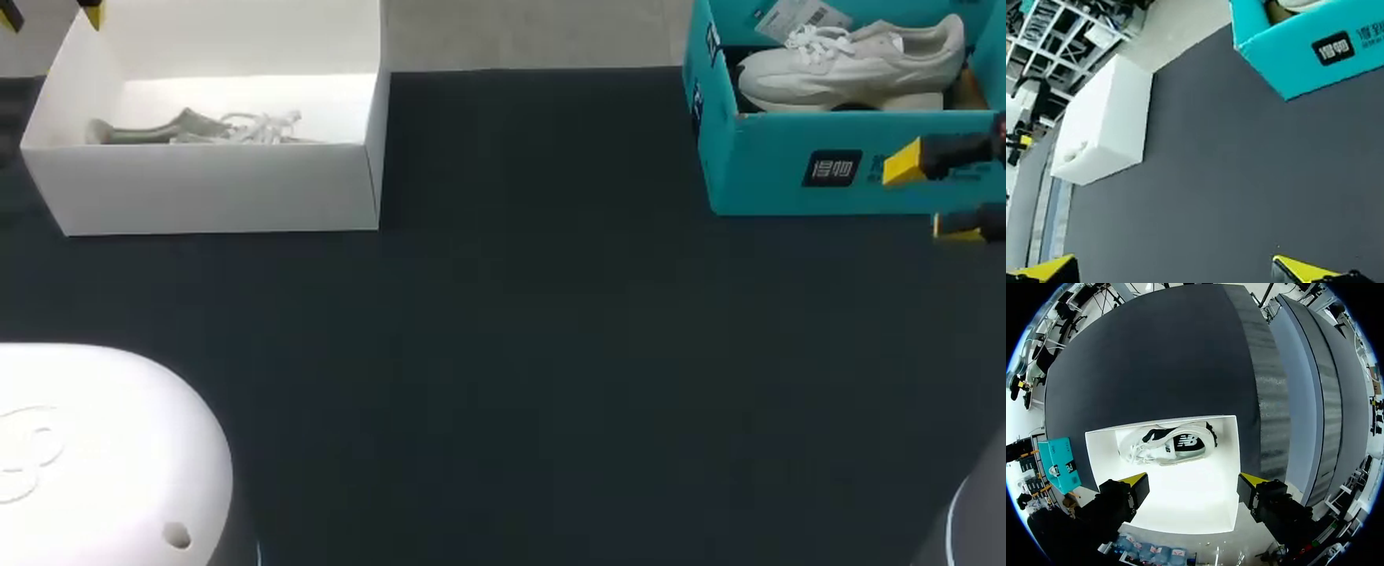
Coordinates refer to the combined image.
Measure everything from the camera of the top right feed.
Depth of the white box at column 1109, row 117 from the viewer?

66.2 cm

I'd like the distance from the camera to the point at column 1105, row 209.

76.0 cm

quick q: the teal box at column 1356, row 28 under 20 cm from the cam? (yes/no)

no

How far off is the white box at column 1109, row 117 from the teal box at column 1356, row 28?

57.9 cm

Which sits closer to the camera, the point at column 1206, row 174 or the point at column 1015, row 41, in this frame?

the point at column 1206, row 174

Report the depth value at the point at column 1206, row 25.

222.4 cm

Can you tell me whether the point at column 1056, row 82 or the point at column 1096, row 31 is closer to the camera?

the point at column 1096, row 31

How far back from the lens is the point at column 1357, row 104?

36.2 cm

